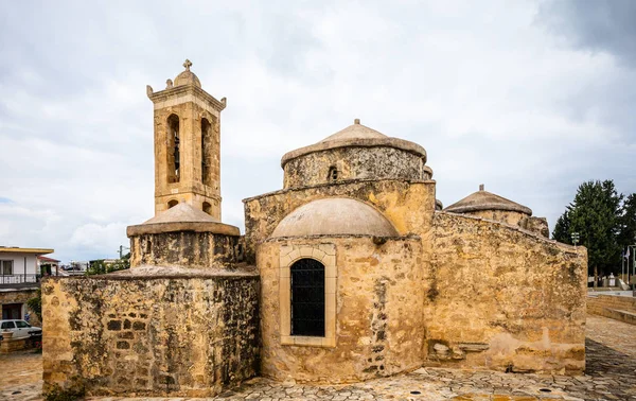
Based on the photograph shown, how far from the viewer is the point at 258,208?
945 cm

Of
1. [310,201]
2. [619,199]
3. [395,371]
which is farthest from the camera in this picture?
[619,199]

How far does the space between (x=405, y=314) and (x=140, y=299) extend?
4.91 metres

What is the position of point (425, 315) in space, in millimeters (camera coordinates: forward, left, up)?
(8086, -2239, -2394)

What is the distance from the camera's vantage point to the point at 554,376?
7289 mm

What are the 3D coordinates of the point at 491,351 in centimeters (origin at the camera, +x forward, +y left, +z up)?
(768, -343, -299)

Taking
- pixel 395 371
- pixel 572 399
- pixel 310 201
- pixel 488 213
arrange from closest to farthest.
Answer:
1. pixel 572 399
2. pixel 395 371
3. pixel 310 201
4. pixel 488 213

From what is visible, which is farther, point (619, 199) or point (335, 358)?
point (619, 199)

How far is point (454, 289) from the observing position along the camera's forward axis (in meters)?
7.98

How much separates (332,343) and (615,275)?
39.5 metres

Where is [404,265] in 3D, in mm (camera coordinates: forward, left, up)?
(7609, -1692, -1277)

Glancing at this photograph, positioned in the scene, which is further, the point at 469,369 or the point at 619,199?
the point at 619,199

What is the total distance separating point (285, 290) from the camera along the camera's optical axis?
24.8 feet

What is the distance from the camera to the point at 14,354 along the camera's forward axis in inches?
505

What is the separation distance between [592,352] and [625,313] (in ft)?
26.0

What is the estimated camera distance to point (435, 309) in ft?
26.4

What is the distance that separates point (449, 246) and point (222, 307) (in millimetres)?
4691

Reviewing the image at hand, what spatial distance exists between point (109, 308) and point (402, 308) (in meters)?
5.42

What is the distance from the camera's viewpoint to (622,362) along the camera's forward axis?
8.41 metres

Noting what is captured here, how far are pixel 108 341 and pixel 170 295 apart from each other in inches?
59.0

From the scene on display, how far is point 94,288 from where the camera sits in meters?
7.12

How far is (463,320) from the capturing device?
25.8 ft

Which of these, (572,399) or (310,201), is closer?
(572,399)
